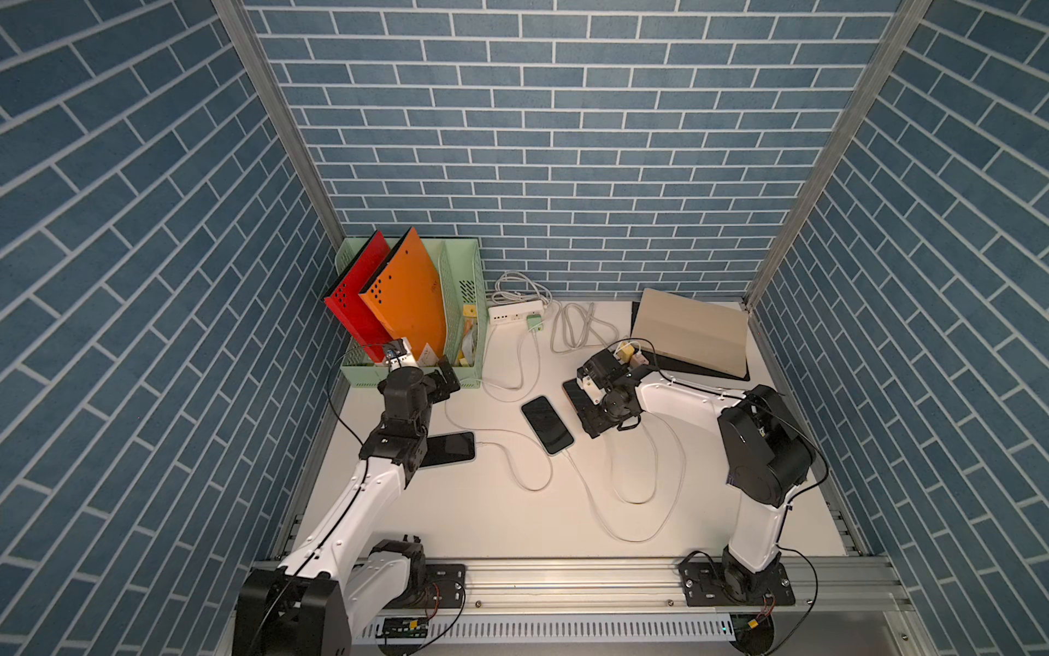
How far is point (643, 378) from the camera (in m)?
0.686
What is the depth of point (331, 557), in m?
0.435
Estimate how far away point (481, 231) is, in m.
1.089
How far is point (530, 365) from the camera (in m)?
1.086
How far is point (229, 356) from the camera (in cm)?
71.6
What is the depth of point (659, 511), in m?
0.844
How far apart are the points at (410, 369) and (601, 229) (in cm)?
65.6
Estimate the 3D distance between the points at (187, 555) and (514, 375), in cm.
69.0
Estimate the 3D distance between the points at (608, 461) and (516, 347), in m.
0.398
